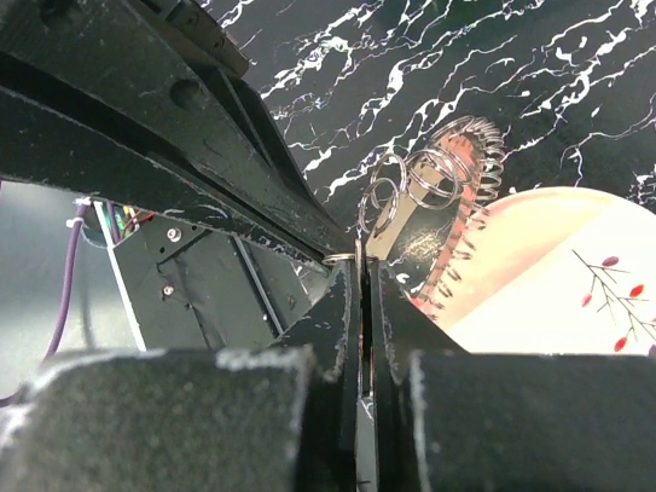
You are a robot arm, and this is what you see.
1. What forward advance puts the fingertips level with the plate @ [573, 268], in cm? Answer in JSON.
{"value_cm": 11}
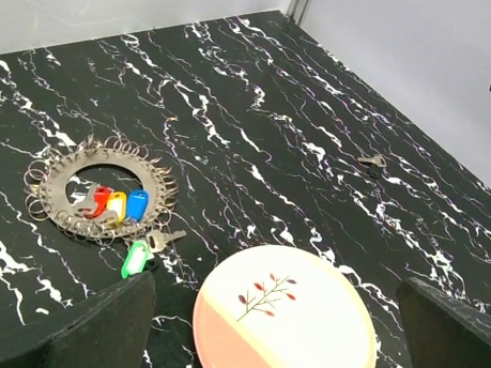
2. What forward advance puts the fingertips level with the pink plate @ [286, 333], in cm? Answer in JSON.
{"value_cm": 13}
